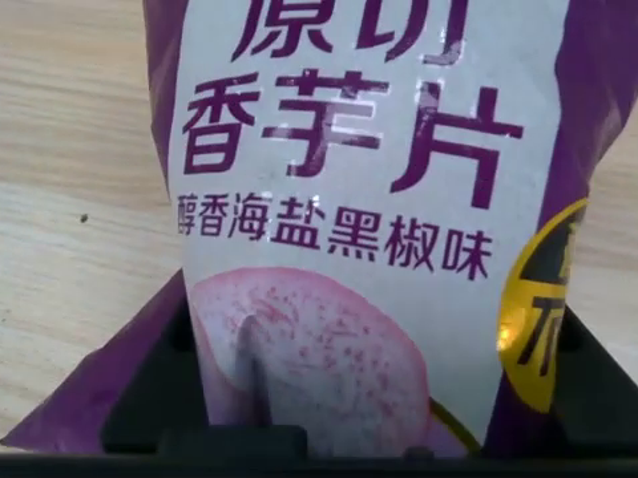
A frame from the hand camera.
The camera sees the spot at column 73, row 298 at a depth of 19.3 centimeters.
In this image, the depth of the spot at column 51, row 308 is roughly 19.1 centimeters.
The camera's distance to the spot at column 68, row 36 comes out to 25.5 centimeters.
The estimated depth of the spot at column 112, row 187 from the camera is 21.5 centimeters.
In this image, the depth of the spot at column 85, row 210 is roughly 21.0 centimeters.
